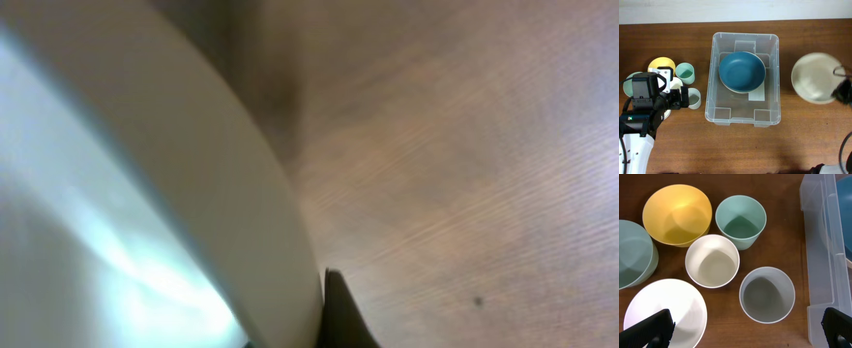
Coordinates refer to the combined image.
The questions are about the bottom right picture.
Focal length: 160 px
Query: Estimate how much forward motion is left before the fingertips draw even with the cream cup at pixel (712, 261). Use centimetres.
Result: 19.9
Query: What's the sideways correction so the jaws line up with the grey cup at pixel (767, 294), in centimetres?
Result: right by 3.3
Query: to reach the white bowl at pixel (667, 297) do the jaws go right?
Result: No
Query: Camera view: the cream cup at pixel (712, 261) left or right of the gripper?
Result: left
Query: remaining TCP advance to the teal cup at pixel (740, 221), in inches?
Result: 9.6
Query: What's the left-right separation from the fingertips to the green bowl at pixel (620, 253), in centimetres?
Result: left by 24.3
